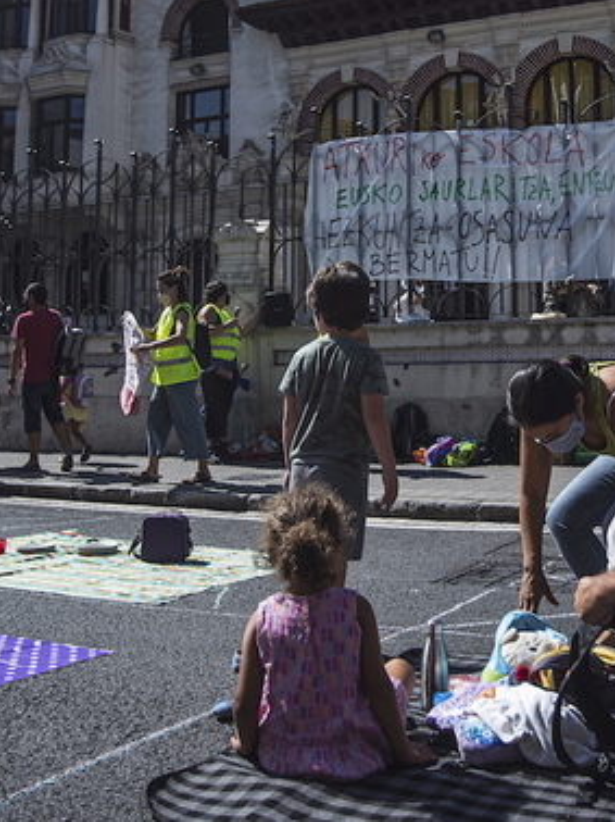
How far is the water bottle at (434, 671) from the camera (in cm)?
391.8
